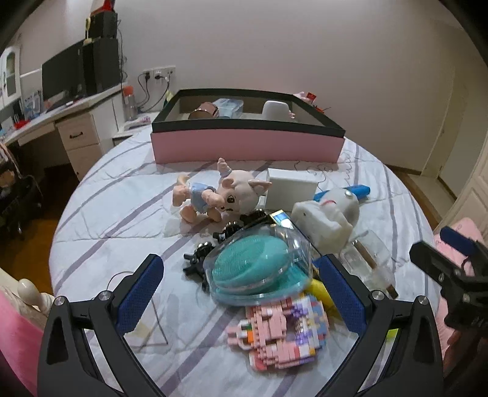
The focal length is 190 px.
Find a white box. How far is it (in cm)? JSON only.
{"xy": [290, 188], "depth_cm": 17.6}
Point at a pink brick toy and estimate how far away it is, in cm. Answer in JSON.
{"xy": [261, 334], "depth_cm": 8.8}
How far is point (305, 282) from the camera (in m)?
0.109
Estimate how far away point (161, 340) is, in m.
0.090
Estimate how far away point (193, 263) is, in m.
0.134
